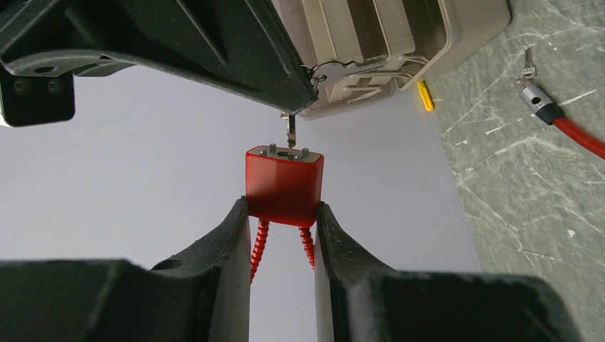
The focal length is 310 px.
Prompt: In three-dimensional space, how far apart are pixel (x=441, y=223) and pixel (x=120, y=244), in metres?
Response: 0.720 m

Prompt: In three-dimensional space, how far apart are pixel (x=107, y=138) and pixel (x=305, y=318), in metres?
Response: 0.597 m

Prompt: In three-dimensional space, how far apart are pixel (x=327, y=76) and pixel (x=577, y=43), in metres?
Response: 0.414 m

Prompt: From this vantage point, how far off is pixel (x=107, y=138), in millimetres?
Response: 683 mm

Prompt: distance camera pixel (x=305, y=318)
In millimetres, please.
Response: 683 mm

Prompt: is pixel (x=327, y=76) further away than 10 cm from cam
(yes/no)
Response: yes

